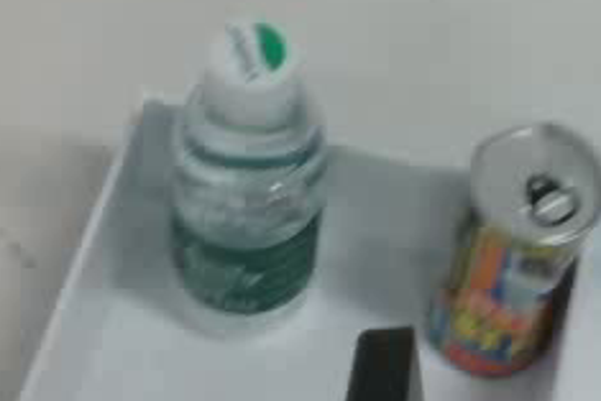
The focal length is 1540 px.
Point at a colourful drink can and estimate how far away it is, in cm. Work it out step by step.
Position in the image: (512, 256)
Endpoints: (461, 235), (575, 266)
Apparent size = sqrt((575 - 461)^2 + (266 - 235)^2) = 118 px
Physical size: about 4.6 cm
Depth = focal length * physical size / apparent size = 1540 * 4.6 / 118 = 60.0 cm
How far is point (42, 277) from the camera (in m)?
0.674
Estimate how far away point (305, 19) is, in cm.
76.7
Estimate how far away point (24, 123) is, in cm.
70.9
